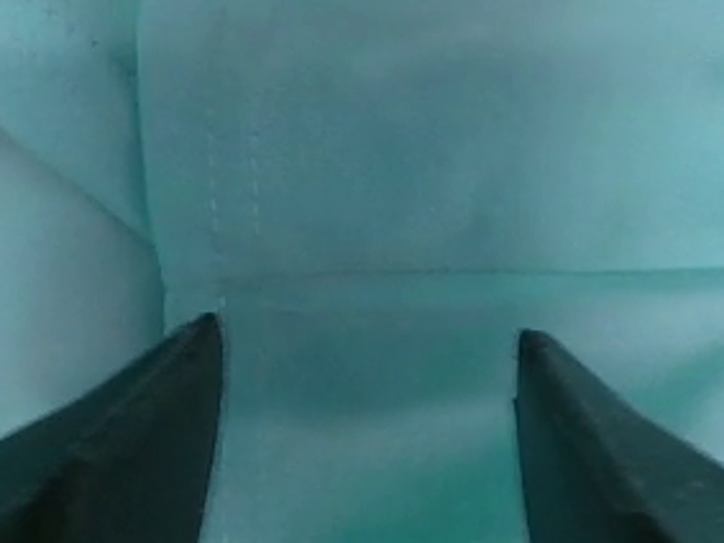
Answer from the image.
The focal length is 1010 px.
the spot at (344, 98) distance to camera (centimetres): 14.4
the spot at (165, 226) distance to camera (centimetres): 14.7
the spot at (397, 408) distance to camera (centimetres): 17.0
